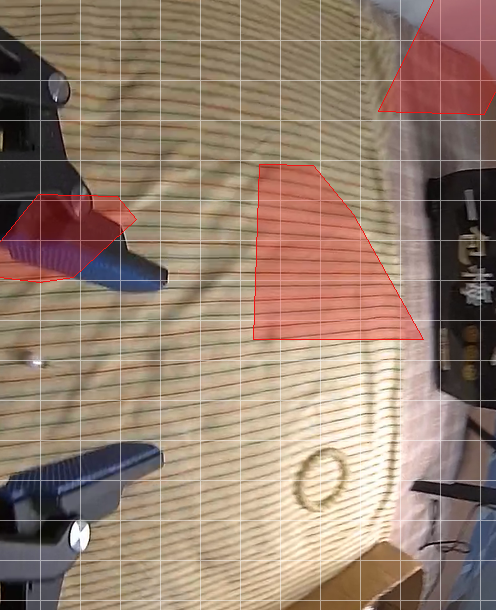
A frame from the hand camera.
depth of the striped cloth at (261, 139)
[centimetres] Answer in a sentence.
From where the picture was taken, the striped cloth at (261, 139) is about 25.3 cm away.
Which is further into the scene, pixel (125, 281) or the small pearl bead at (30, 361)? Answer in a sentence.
Comparing pixel (125, 281) with the small pearl bead at (30, 361), the object at greater depth is the small pearl bead at (30, 361).
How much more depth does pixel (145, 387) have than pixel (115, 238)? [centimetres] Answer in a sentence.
The distance from the camera to pixel (145, 387) exceeds that to pixel (115, 238) by 12.8 cm.
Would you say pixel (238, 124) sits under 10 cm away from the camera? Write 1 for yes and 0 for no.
0
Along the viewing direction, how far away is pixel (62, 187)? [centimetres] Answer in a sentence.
Pixel (62, 187) lies at roughly 7.7 cm from the camera.
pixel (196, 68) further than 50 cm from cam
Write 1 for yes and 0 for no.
0
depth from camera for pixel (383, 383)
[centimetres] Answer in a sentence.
The camera's distance to pixel (383, 383) comes out to 33.7 cm.
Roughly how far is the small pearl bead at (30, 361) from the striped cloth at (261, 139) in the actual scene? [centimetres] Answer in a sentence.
The segment joining the small pearl bead at (30, 361) and the striped cloth at (261, 139) has a length of 20.0 cm.
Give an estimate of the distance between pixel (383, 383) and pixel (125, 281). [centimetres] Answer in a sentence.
A straight line from pixel (383, 383) to pixel (125, 281) would be 28.6 cm long.
